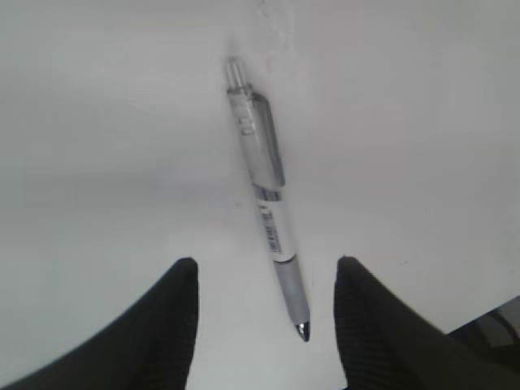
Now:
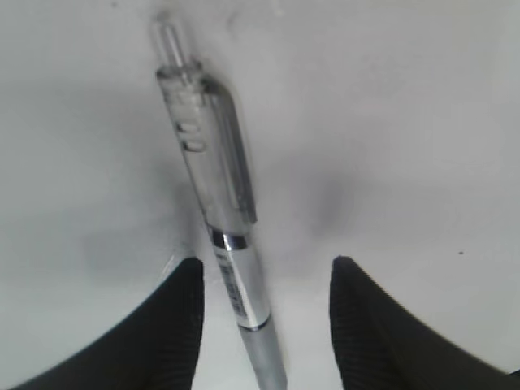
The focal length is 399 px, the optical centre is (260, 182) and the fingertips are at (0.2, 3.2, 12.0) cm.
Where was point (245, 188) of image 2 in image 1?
[277, 161]
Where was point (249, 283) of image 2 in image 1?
[282, 227]
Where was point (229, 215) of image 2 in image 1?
[268, 179]
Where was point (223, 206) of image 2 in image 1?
[264, 172]
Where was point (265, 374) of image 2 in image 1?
[293, 301]
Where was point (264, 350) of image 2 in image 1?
[292, 280]
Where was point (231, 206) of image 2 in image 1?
[269, 173]
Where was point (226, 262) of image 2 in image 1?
[266, 211]
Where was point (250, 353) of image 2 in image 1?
[281, 282]
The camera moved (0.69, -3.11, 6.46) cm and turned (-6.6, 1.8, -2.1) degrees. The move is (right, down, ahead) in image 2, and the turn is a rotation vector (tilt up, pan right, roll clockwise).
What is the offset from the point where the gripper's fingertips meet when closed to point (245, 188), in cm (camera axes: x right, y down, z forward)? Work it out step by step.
Same point in image 1: (277, 161)
Lens distortion: small
Without the rotation = (277, 161) rotated by (6.6, -1.8, 2.1) degrees = (266, 115)
Shift in y = 115 - 188 = -73 px
Pixels from centre = 115 - 182 = -67 px
Depth = (focal length * move down - pixels from centre * move ahead) / shift = (399 * (-3.11) - (-67) * 6.46) / (-73) = (-1240.89 - (-432.82)) / (-73) = -808.07 / (-73) = 11.1 cm
Right of the camera = (x - centre x) * depth / focal length = (245 - 260) * 11.1 / 399 = -0.4 cm
Down from the camera = (y - centre y) * depth / focal length = (188 - 182) * 11.1 / 399 = 0.2 cm
From the fingertips = (right, down, depth) - fingertips = (-0.4, 0.2, 11.1) - (0.2, 3.2, 12.0) = (-0.6, -3.0, -0.9) cm
Is that point where the fingertips would close? no
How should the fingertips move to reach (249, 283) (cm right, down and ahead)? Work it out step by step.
Same point in image 1: (282, 227)
Lens distortion: small
Without the rotation = (282, 227) rotated by (6.6, -1.8, 2.1) degrees = (269, 181)
Shift in y = 181 - 283 = -102 px
Pixels from centre = 181 - 182 = -1 px
Depth = (focal length * move down - pixels from centre * move ahead) / shift = (399 * (-3.11) - (-1) * 6.46) / (-102) = (-1240.89 - (-6.46)) / (-102) = -1234.43 / (-102) = 12.1 cm
Right of the camera = (x - centre x) * depth / focal length = (249 - 260) * 12.1 / 399 = -0.3 cm
Down from the camera = (y - centre y) * depth / focal length = (283 - 182) * 12.1 / 399 = 3.1 cm
From the fingertips = (right, down, depth) - fingertips = (-0.3, 3.1, 12.1) - (0.2, 3.2, 12.0) = (-0.5, -0.1, 0.1) cm
Is that point where the fingertips would close? yes
